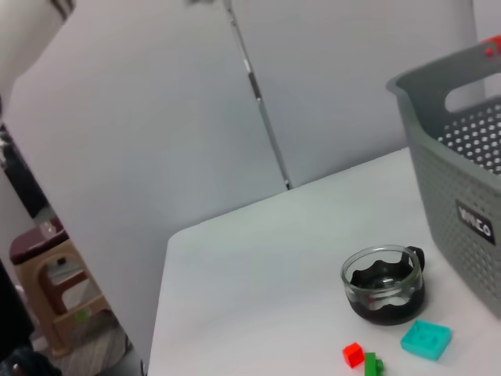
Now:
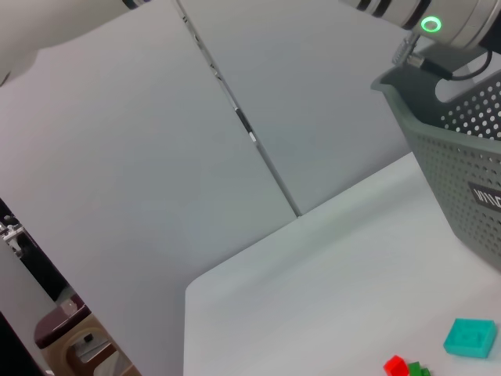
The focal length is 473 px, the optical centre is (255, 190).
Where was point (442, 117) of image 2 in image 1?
[446, 127]
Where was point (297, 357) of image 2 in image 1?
[265, 325]
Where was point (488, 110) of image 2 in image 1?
[491, 127]
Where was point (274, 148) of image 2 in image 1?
[278, 120]
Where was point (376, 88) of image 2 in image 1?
[390, 89]
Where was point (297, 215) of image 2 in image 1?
[287, 187]
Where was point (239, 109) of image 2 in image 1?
[251, 72]
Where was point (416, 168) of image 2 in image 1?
[409, 165]
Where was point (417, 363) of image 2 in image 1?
[373, 353]
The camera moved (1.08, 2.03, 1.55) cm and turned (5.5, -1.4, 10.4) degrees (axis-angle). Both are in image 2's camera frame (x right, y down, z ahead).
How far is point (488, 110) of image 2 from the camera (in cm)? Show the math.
Match in image 1: (491, 127)
Lens distortion: small
Without the rotation = (491, 127) rotated by (-5.5, 1.4, -10.4) degrees = (491, 130)
Shift in y = 130 - 110 = 20 px
Pixels from centre = 130 - 190 = -60 px
Depth = (focal length * move down - pixels from centre * move ahead) / shift = (473 * 2.03 - (-60) * 1.55) / 20 = (960.19 - (-93)) / 20 = 1053.19 / 20 = 52.7 cm
